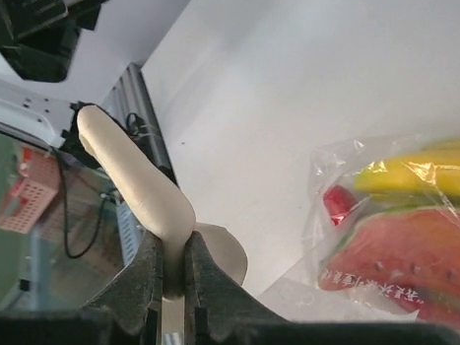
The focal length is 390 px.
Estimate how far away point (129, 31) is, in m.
0.83
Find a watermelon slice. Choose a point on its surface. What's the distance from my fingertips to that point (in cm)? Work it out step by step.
Where the fingertips would meet: at (175, 236), depth ≈ 14.9 cm
Watermelon slice: at (434, 249), depth ≈ 25.1 cm
Forward = object depth - fingertip depth = 25.1 - 14.9 = 10.2 cm
Right of the fingertips ≈ 17.0 cm
Down from the fingertips ≈ 2.1 cm
Distance = √(forward² + right² + down²) = √(10.2² + 17.0² + 2.1²) = 19.9 cm
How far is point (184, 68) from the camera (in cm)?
68.2
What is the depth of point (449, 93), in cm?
31.5
